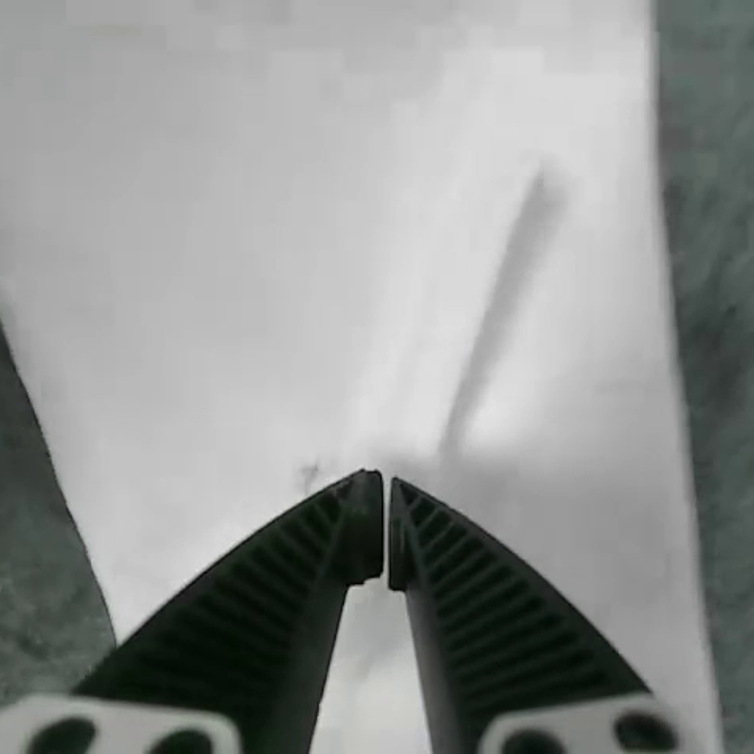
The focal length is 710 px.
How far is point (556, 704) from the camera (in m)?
0.080
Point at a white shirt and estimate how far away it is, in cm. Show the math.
Position in the image: (325, 267)
Opposite edges: (22, 376), (677, 376)
Apparent size = 677 - 22 = 655 px
Actual size ≈ 13.7 cm
Depth = focal length * actual size / apparent size = 710 * 13.7 / 655 = 14.9 cm
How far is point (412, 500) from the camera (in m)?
0.126
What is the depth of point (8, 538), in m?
0.148
